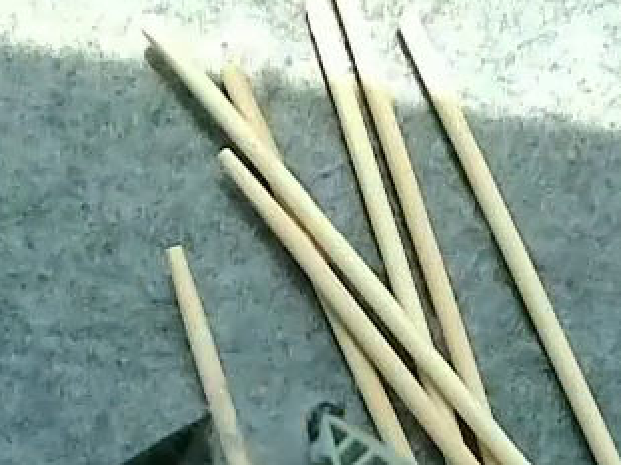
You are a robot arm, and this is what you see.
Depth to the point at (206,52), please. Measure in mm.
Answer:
About 244 millimetres.
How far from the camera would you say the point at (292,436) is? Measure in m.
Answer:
About 0.222 metres.
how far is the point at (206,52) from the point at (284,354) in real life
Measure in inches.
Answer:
About 3.3 inches.
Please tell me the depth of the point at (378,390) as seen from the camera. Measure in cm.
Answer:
About 22.5 centimetres.
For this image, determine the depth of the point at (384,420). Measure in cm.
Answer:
About 22.3 centimetres.
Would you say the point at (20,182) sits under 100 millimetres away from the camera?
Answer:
No.
